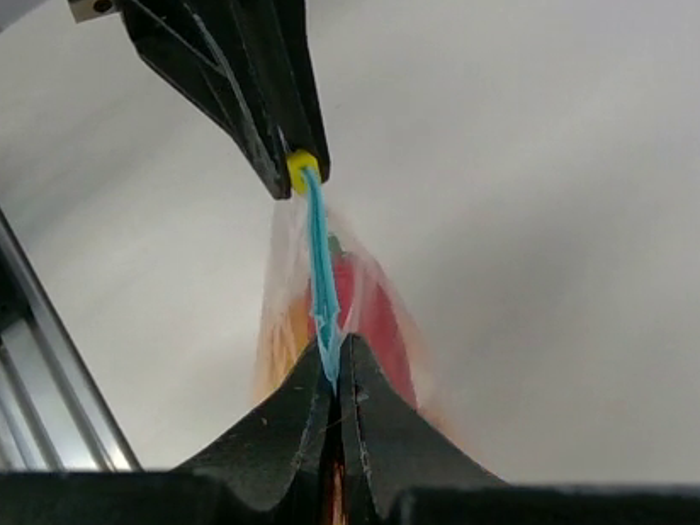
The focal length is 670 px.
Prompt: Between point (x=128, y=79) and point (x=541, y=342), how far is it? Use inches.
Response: 17 in.

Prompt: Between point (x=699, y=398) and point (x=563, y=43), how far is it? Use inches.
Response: 11 in.

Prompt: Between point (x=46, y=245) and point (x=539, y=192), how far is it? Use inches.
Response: 15 in.

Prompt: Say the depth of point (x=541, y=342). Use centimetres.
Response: 42 cm.

